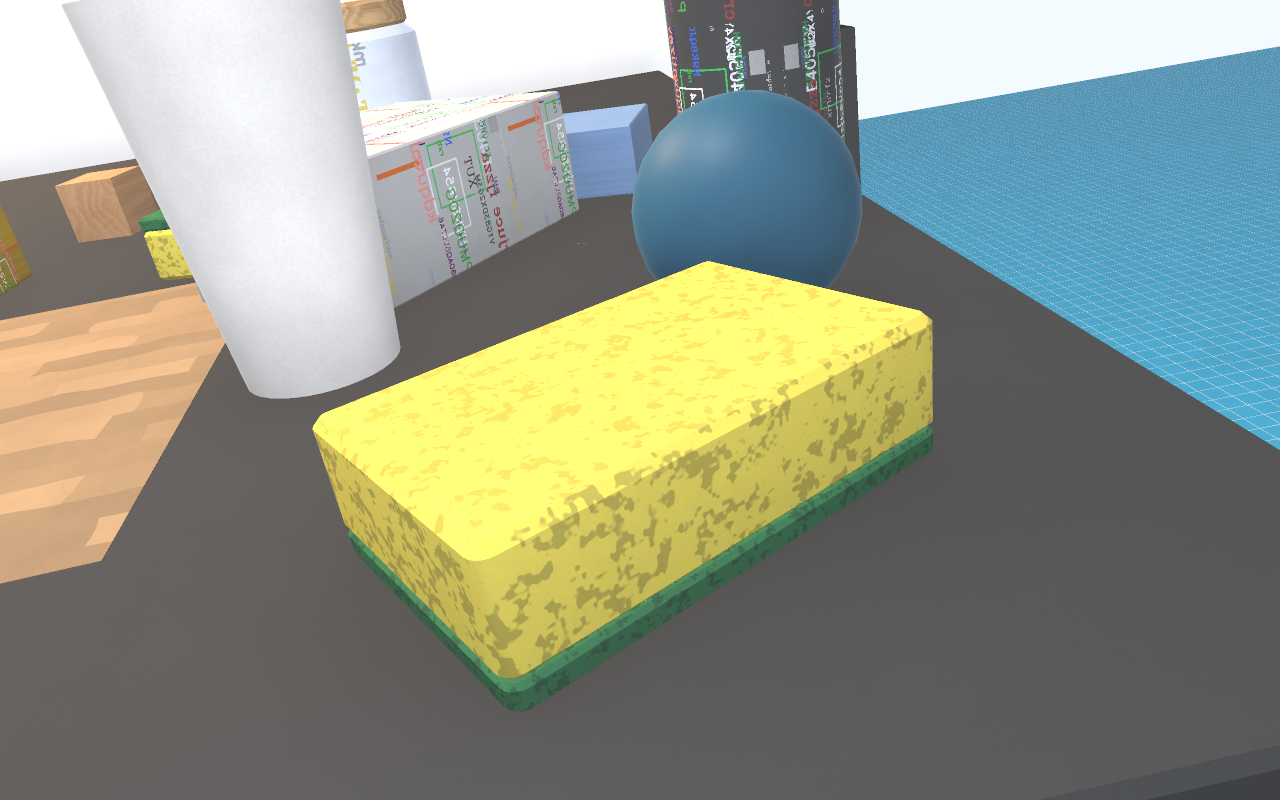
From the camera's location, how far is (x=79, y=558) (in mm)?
211

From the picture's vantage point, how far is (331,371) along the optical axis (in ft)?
0.911

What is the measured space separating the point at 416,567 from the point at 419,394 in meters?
0.041

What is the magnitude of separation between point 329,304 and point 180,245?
44 millimetres

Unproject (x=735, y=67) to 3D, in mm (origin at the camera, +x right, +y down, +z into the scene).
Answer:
(34, -120, 333)

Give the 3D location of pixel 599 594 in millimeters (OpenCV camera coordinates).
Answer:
(-7, 32, 150)

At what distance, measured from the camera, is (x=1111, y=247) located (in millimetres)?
2641

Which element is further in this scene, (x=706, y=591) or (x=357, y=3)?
(x=357, y=3)

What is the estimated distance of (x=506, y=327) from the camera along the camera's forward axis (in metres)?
0.308

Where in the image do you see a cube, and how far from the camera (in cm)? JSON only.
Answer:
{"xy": [106, 203], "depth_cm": 52.6}

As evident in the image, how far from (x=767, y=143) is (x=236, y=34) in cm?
13.6

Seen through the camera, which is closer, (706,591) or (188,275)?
(706,591)

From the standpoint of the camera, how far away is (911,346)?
0.604 feet

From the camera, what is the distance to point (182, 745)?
0.153 m

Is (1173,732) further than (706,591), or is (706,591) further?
(706,591)

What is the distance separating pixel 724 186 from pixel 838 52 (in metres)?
0.142

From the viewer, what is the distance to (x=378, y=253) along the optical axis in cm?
28.3

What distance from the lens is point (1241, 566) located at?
155 mm
